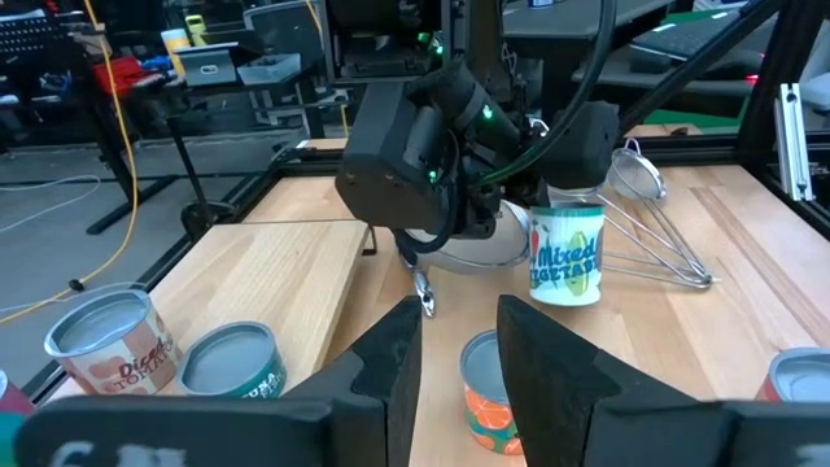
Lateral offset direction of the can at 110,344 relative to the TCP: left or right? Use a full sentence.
To line up with the can at 110,344, the gripper must shift left.

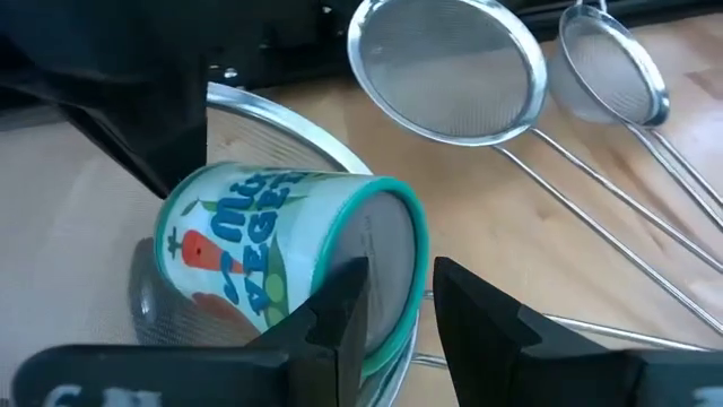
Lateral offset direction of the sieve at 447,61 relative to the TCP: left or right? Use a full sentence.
To line up with the sieve at 447,61, the gripper must shift right.

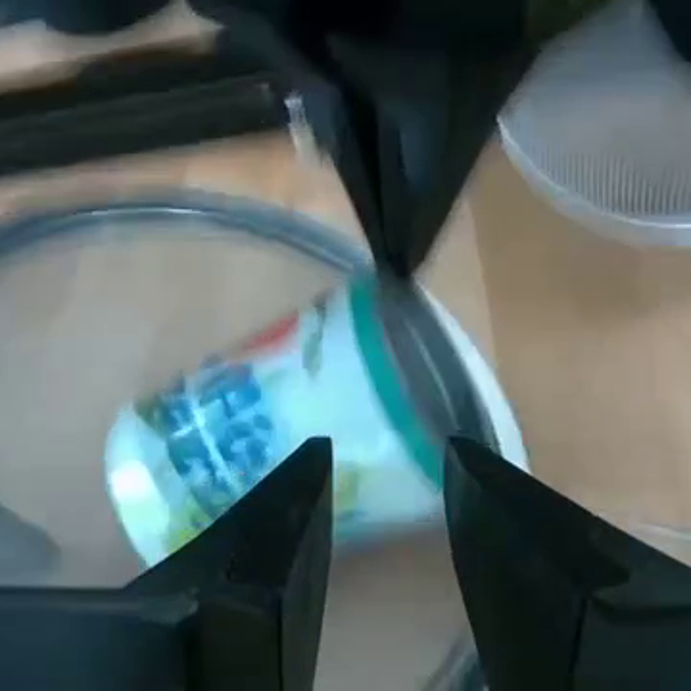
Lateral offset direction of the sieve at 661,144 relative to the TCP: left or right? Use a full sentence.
To line up with the sieve at 661,144, the gripper must shift right.

